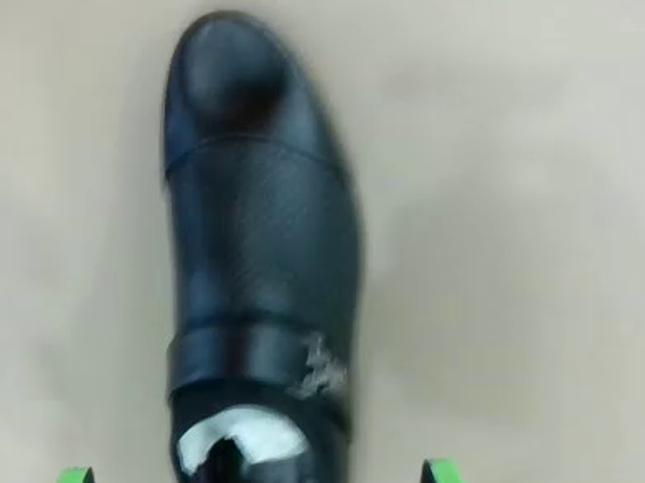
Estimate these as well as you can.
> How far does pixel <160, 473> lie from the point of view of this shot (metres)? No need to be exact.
0.33 metres.
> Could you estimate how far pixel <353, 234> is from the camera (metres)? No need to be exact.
0.27 metres.
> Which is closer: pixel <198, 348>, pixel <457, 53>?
Pixel <198, 348>.
